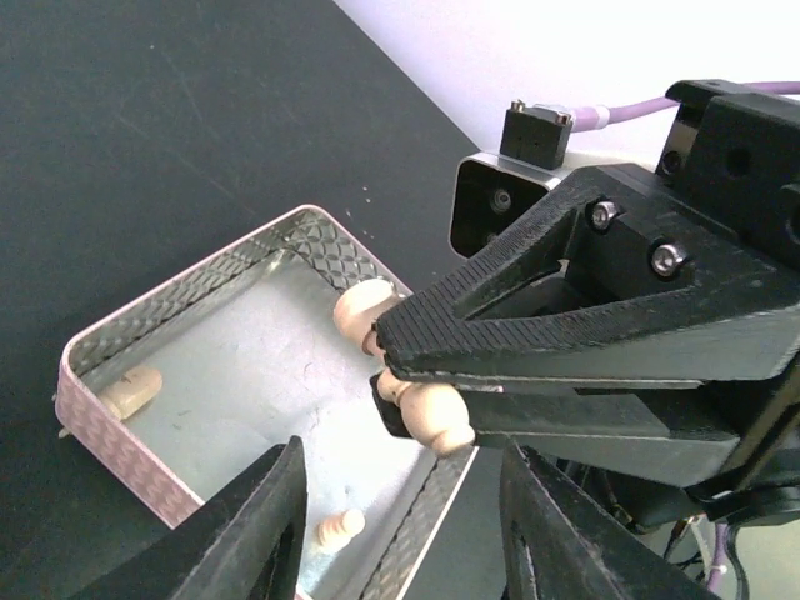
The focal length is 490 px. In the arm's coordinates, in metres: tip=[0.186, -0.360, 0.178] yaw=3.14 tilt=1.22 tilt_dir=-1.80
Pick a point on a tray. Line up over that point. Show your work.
Tray: pixel (245, 346)
Spot straight below the gripper: (405, 473)
Offset right in the image: about -0.009 m
Offset up in the image: about 0.126 m
Image right, in the arm's axes = (cos(yaw), sin(yaw)) = (cos(3.14), sin(3.14)) = (-1.000, 0.002)
Image up, in the arm's axes = (-sin(yaw), cos(yaw)) = (-0.002, -1.000)
Move = offset right * image right + offset up * image up = -0.009 * (-1.000, 0.002) + 0.126 * (-0.002, -1.000) = (0.009, -0.126) m
Target = tip + move = (0.186, -0.360) + (0.009, -0.126) = (0.195, -0.486) m
Distance to move = sqrt(0.009^2 + (-0.126)^2) = 0.126 m
Lined up before the move (within 0.02 m)? 0.126 >= 0.02, so no
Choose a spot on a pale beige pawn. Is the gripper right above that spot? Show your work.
Pale beige pawn: pixel (126, 396)
Spot straight below the gripper: (405, 473)
Offset right in the image: about -0.056 m
Offset up in the image: about 0.070 m
Image right, in the arm's axes = (cos(yaw), sin(yaw)) = (cos(3.14), sin(3.14)) = (-1.000, 0.002)
Image up, in the arm's axes = (-sin(yaw), cos(yaw)) = (-0.002, -1.000)
Move = offset right * image right + offset up * image up = -0.056 * (-1.000, 0.002) + 0.070 * (-0.002, -1.000) = (0.056, -0.070) m
Target = tip + move = (0.186, -0.360) + (0.056, -0.070) = (0.242, -0.430) m
Distance to move = sqrt(0.056^2 + (-0.070)^2) = 0.090 m
Lined up (within 0.02 m)? 0.090 >= 0.02, so no
